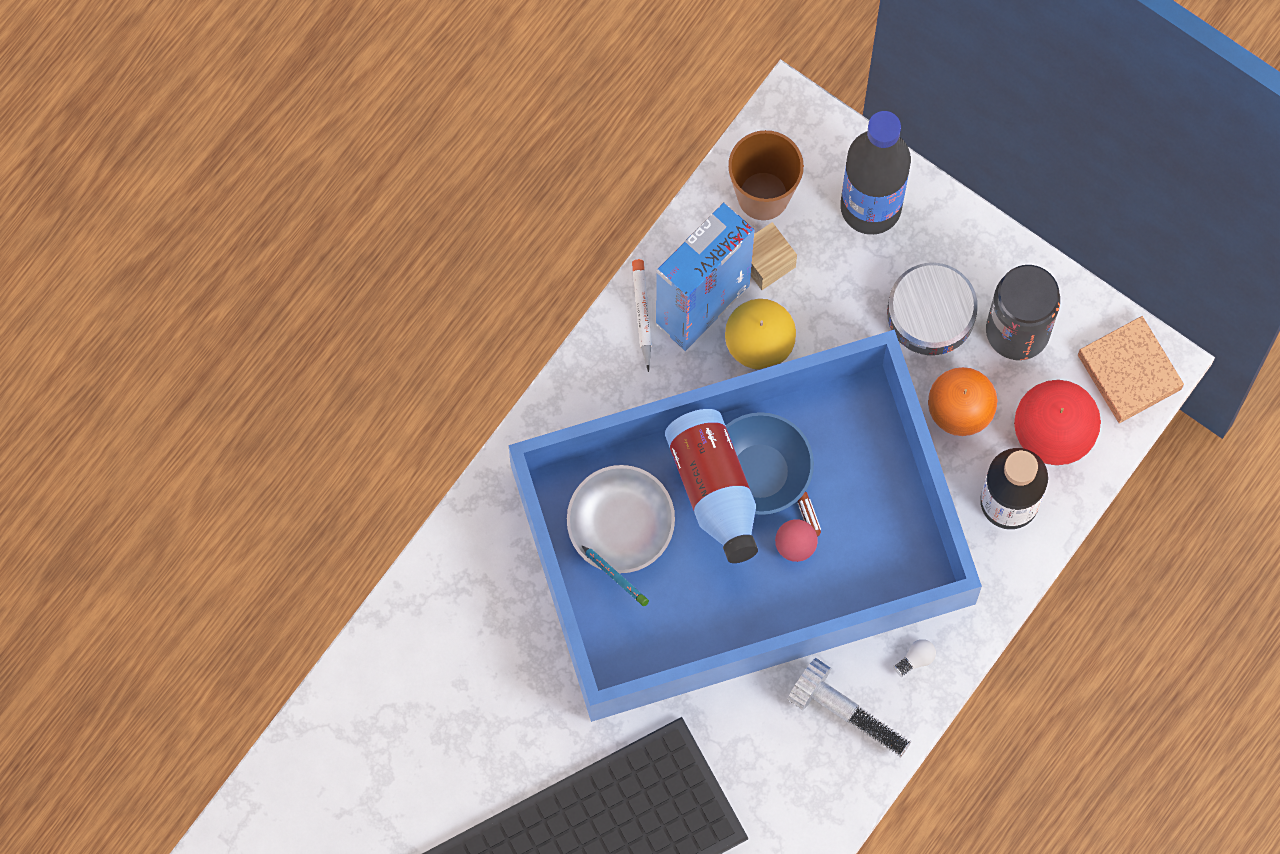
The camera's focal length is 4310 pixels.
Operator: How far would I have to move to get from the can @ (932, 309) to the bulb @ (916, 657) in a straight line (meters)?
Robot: 0.34m.
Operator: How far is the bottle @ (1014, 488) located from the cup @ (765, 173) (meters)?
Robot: 0.42m.
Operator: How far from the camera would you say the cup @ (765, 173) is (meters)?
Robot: 4.17m.
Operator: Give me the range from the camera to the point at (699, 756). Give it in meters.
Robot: 4.01m.
